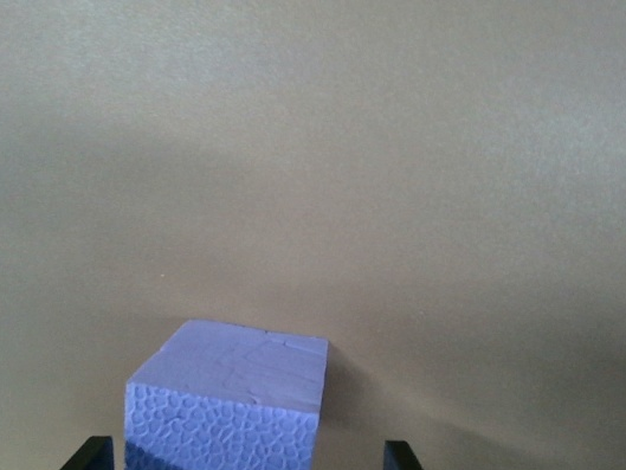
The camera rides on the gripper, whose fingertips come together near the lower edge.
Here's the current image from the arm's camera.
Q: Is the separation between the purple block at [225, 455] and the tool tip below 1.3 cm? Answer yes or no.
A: No
